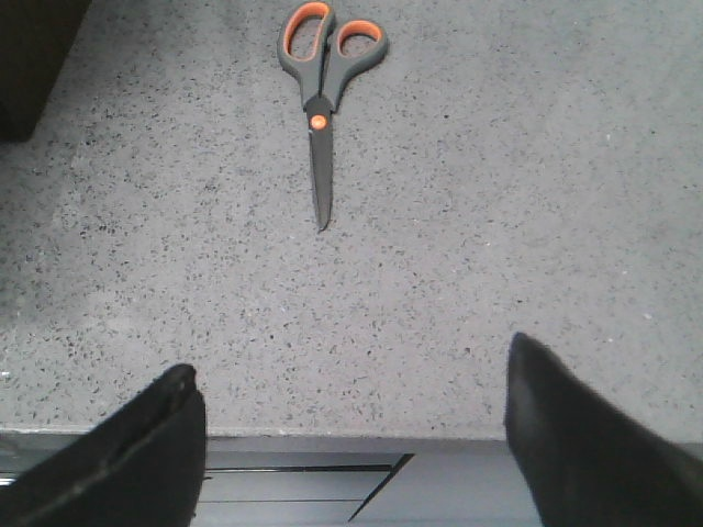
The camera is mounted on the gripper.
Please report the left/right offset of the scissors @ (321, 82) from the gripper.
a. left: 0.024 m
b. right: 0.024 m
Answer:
a. left: 0.024 m
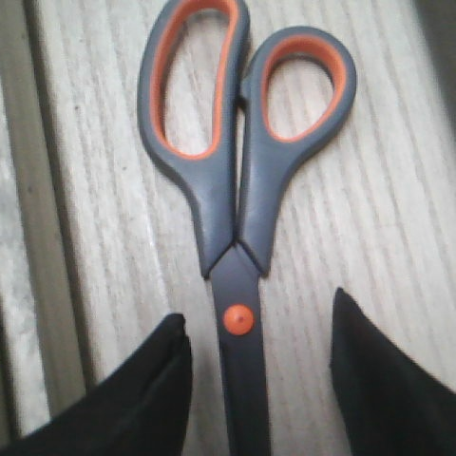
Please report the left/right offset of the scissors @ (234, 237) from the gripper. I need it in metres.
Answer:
left: 0.011 m
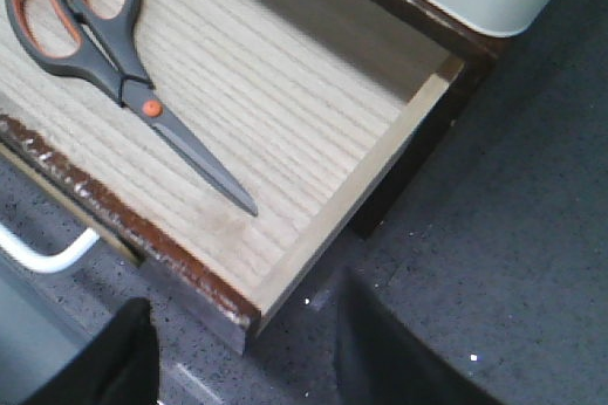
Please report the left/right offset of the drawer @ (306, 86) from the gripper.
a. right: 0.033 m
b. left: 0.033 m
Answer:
a. right: 0.033 m
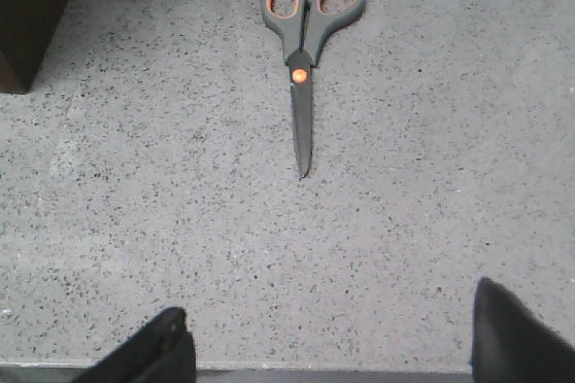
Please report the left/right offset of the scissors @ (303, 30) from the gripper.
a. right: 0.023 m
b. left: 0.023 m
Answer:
b. left: 0.023 m
